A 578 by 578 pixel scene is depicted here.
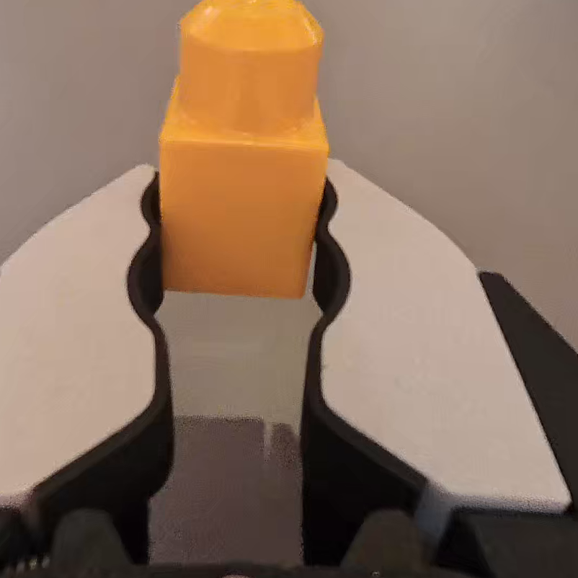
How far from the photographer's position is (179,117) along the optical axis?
104 mm

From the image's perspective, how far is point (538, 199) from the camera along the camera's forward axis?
25.1 cm

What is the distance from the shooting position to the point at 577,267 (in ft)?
0.765

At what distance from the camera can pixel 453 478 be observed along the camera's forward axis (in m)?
0.069

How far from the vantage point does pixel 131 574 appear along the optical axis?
0.180ft

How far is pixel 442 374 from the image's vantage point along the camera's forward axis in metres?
0.080

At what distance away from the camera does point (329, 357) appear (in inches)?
3.18

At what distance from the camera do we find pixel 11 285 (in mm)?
88
